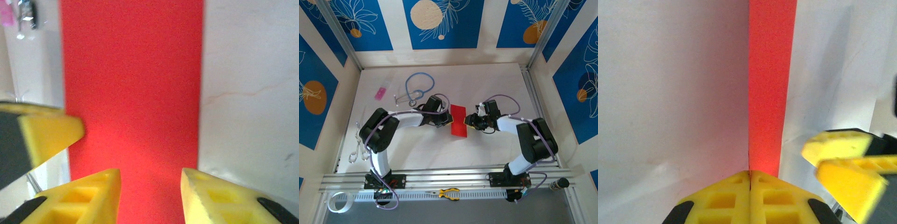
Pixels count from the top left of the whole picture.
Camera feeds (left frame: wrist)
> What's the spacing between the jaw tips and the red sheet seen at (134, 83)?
0.063 m
